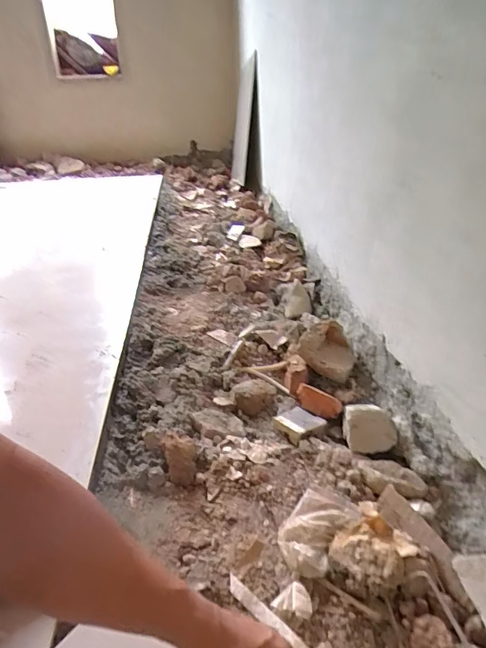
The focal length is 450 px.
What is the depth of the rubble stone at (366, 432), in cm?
71.7
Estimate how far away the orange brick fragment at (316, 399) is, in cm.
82.8
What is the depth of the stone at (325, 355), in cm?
92.1
